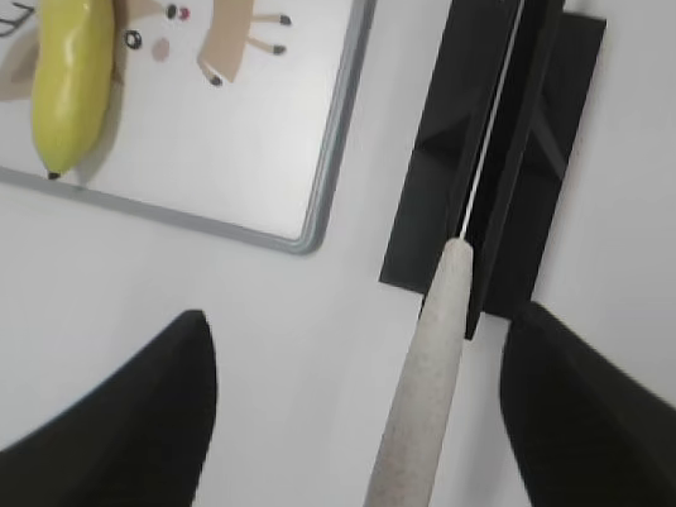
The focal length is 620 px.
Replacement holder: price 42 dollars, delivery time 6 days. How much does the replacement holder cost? The replacement holder costs 42 dollars.
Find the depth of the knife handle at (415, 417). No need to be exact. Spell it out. one hundred eighty-five millimetres
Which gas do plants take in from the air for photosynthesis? Plants take in carbon dioxide for photosynthesis.
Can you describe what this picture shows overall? The camera looks down at a white surface, with two dark gripper fingers coming in from the bottom corners. Between them is a long, pale handle whose thin metal part runs into a black holder. At the top left is part of a grey-rimmed board or tray with a printed design and a yellow, fruit-like object on it.
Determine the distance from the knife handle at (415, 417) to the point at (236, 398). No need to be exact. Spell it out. one hundred ninety millimetres
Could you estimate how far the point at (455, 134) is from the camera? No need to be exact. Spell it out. two hundred fifty-seven millimetres
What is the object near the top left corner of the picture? A yellow, fruit-like object
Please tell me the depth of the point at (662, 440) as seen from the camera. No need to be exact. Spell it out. seventy-four millimetres
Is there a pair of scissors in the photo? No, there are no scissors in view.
